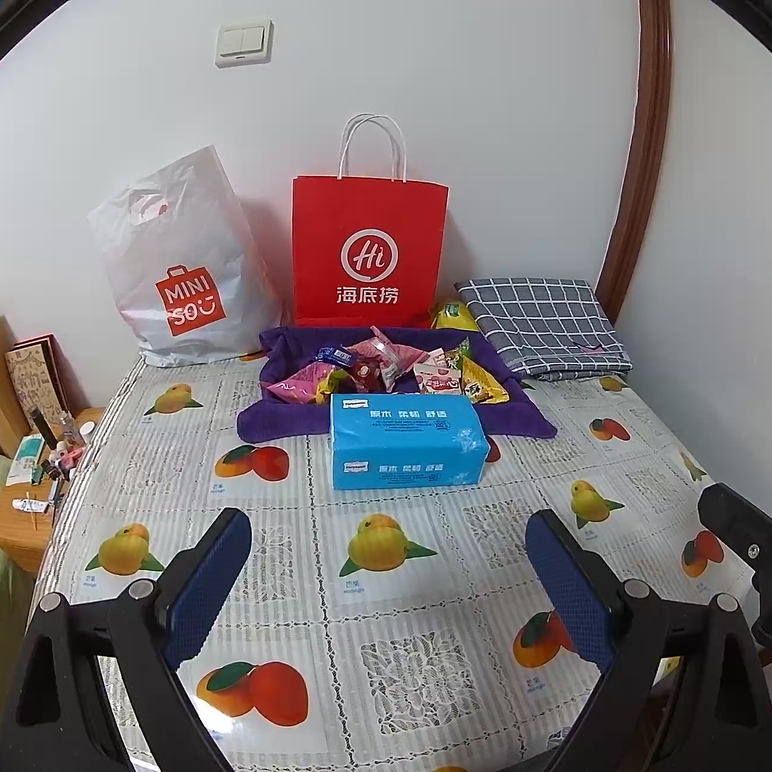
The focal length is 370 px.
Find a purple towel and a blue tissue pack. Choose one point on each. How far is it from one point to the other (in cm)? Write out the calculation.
Purple towel: pixel (505, 419), depth ≈ 44.6 cm
Blue tissue pack: pixel (389, 440), depth ≈ 34.2 cm
Offset in the image plane ≈ 14.8 cm
Depth offset = 44.6 - 34.2 = 10.4 cm
Distance = sqrt(offset in the image plane^2 + depth offset^2) = sqrt(14.8^2 + 10.4^2) = 18.1 cm
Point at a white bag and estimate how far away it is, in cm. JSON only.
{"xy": [191, 288], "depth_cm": 44.6}
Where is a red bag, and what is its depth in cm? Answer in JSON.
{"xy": [366, 237], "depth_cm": 48.9}
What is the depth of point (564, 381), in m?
0.58
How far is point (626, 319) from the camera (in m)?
0.71
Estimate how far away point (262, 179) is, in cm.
48.3
